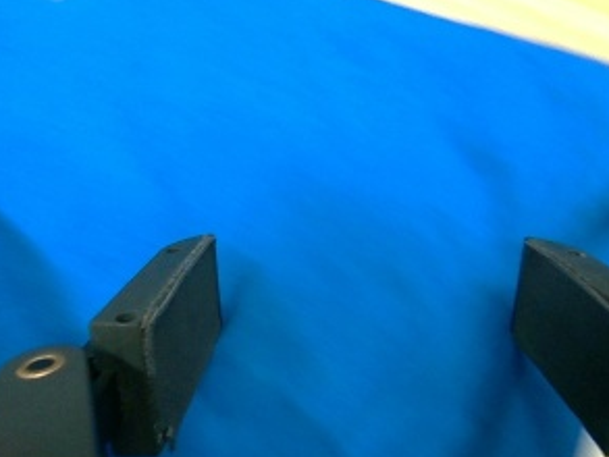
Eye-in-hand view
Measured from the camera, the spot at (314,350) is 8.9cm away.
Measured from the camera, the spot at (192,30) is 16.1cm away.
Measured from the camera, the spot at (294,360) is 8.8cm away.
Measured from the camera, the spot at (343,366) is 8.7cm away.
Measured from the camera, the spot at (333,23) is 16.1cm away.
